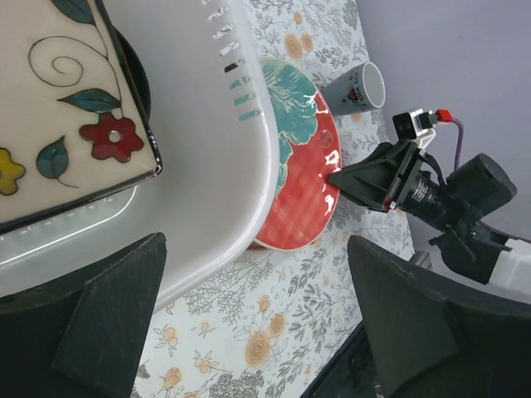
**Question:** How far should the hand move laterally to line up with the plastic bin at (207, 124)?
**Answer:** 0.040 m to the left

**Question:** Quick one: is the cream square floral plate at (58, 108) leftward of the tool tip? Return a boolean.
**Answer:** True

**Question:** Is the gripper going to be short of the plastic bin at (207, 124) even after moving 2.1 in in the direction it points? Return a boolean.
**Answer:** True

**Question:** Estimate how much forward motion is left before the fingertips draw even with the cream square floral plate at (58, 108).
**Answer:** 0.118 m

